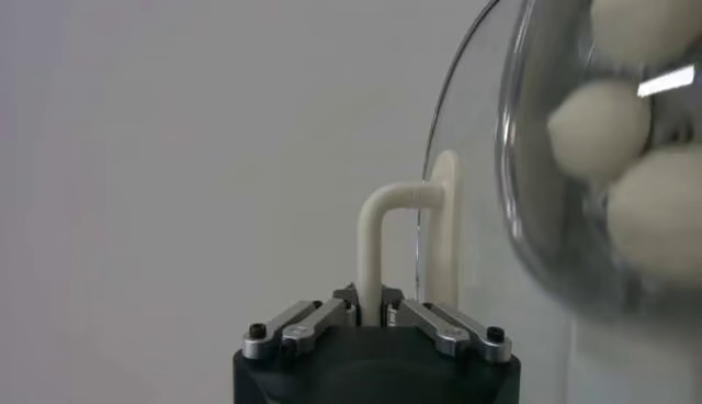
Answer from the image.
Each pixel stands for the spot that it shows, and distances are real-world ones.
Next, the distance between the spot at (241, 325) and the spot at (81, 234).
~23.8 cm.
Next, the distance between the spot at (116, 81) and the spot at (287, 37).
~24.4 cm.
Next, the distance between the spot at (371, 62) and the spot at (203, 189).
~30.4 cm.
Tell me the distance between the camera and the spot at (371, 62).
~54.2 cm.
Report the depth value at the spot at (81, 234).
~46.2 cm.
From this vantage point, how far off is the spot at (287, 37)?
~51.1 cm.
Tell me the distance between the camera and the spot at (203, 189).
~47.4 cm.
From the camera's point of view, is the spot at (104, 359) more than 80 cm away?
No.
